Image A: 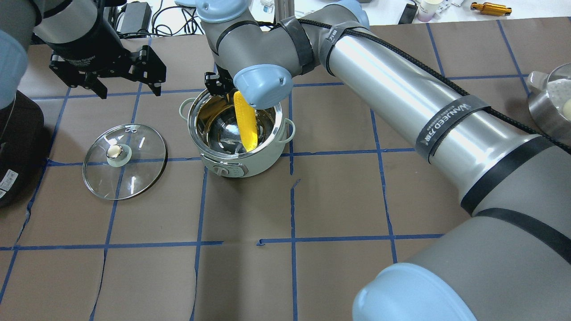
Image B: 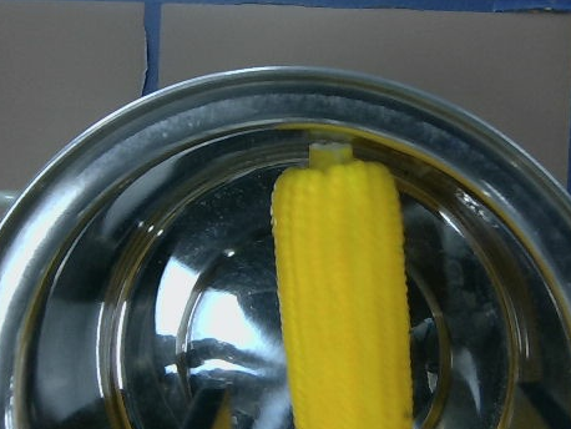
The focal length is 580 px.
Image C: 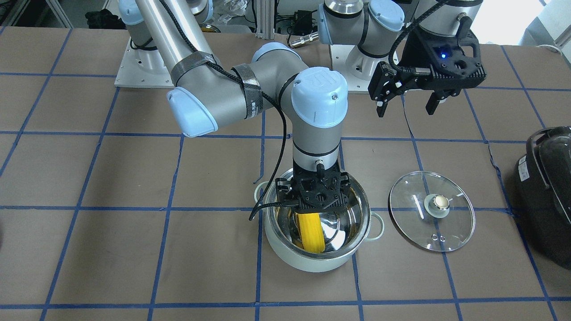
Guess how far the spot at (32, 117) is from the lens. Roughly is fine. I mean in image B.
About 35 cm.

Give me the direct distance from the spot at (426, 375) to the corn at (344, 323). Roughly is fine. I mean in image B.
I get 8 cm.

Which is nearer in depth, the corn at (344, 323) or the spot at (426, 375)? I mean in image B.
It's the corn at (344, 323).

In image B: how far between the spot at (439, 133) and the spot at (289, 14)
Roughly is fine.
Best guess: 17 cm.

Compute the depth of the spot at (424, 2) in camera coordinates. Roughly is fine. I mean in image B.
I'd estimate 32 cm.

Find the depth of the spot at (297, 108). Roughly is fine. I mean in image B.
Approximately 19 cm.

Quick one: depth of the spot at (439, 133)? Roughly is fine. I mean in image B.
Maybe 19 cm.

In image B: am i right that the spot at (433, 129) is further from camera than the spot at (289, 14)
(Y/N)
N

